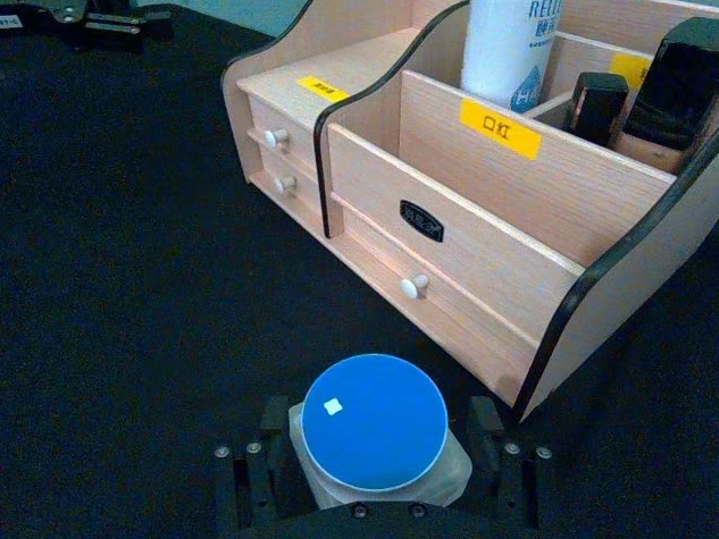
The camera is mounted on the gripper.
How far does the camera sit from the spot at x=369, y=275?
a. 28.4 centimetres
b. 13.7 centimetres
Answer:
a. 28.4 centimetres
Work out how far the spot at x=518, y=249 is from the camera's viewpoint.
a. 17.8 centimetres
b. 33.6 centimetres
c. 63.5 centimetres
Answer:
a. 17.8 centimetres
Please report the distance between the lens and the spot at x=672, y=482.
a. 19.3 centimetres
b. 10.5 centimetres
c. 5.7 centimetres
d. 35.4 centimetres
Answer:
a. 19.3 centimetres
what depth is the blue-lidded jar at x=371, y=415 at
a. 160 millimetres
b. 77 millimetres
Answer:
a. 160 millimetres
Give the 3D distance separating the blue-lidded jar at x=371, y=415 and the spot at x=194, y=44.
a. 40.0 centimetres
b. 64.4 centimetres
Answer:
b. 64.4 centimetres
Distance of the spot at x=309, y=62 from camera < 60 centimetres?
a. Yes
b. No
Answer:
a. Yes
